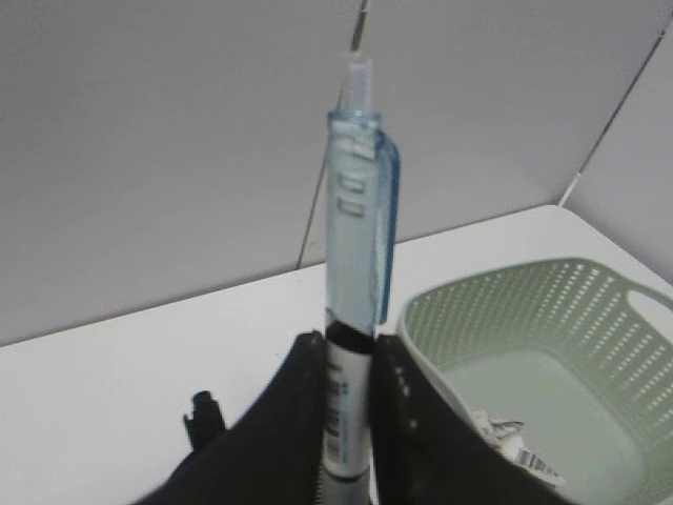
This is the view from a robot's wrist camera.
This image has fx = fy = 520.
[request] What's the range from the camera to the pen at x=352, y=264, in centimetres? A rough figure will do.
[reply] I'd estimate 10 centimetres.
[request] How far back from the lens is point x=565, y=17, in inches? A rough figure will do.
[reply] Close to 17 inches.
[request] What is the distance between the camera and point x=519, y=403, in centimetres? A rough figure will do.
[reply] Roughly 39 centimetres from the viewpoint.
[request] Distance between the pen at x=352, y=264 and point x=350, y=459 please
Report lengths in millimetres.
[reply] Roughly 46 millimetres.
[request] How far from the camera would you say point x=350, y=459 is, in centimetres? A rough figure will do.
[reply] The depth is 11 centimetres.
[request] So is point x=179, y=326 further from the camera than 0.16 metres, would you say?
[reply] Yes
